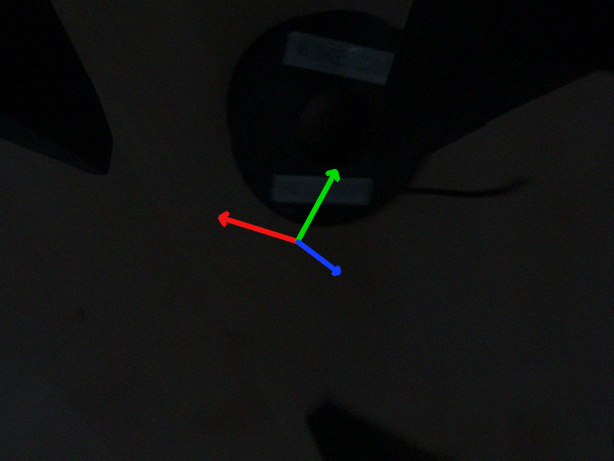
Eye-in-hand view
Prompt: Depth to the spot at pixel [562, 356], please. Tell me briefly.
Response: Depth: 254mm.

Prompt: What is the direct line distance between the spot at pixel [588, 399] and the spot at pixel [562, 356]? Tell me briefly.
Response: About 53mm, straight-line.

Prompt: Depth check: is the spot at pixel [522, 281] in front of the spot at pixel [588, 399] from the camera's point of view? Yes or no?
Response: yes

